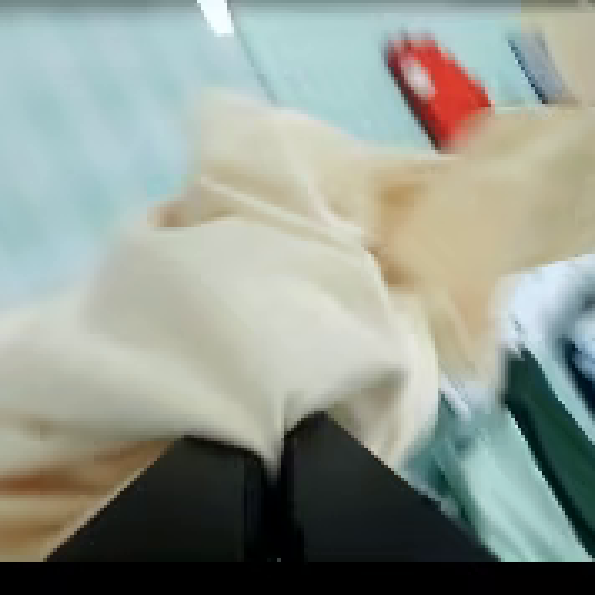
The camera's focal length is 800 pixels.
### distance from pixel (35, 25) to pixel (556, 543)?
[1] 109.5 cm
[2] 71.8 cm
2

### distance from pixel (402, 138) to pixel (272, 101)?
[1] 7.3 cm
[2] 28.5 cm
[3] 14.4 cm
2

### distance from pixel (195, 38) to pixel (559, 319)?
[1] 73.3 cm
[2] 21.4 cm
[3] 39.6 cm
1

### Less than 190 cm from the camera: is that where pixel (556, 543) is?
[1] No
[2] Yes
2

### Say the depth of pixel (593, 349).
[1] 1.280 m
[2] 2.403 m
1

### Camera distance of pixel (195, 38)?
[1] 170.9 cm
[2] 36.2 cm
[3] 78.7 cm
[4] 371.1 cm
3

